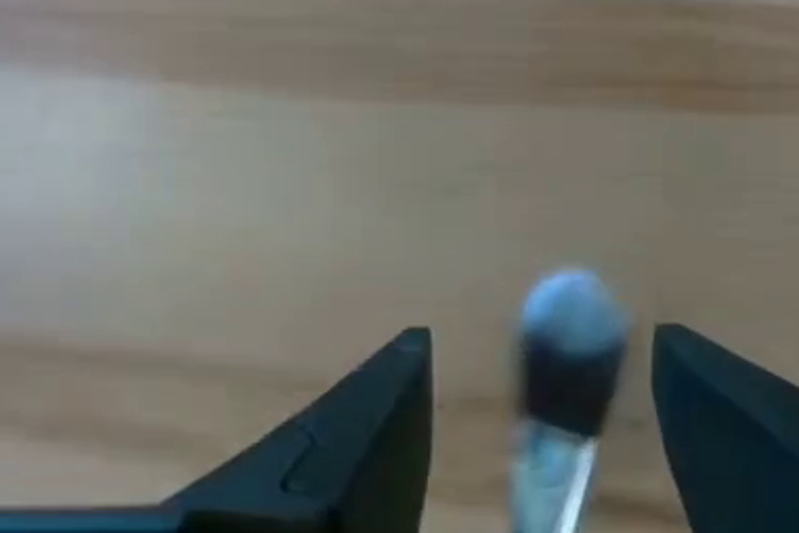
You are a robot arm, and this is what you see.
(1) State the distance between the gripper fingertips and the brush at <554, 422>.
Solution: About 3.4 centimetres straight-line.
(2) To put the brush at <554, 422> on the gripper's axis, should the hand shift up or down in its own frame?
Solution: The gripper should go down.
